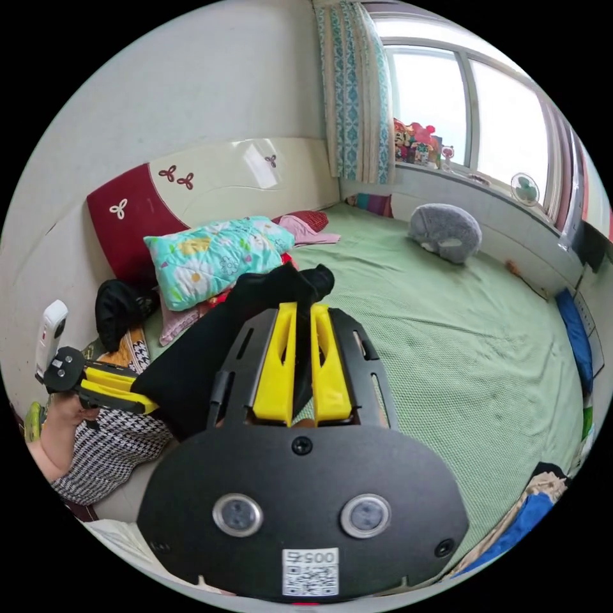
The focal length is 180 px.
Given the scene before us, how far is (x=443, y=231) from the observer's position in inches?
26.33

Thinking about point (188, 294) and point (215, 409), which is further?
point (188, 294)

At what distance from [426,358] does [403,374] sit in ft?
0.28

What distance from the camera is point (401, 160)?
0.84 metres

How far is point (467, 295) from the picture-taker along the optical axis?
551mm

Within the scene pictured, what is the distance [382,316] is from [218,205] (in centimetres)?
85.9

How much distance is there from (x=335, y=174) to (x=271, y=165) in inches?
22.09

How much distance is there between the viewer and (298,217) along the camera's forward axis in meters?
0.92

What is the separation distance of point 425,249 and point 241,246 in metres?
0.91

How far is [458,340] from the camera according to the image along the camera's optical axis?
407 mm

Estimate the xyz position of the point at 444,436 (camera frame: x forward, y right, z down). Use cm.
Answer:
(24.7, 28.6, 26.6)

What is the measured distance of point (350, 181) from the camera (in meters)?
1.18

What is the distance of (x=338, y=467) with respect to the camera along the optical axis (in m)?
0.04

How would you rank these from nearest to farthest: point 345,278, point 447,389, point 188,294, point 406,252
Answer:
point 447,389
point 188,294
point 345,278
point 406,252

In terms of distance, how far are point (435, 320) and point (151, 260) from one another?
1023mm

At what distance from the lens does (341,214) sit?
46.22 inches

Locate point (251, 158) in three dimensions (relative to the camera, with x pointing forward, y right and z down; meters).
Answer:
(0.719, -0.304, -0.799)

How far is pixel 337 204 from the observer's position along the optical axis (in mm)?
1299

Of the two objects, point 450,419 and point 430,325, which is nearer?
point 450,419

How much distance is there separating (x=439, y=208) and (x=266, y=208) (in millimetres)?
915

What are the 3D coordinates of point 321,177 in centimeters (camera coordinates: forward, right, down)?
(110.0, 9.7, -97.0)

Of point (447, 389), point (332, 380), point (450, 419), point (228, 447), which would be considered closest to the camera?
point (228, 447)

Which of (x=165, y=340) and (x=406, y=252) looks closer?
(x=165, y=340)
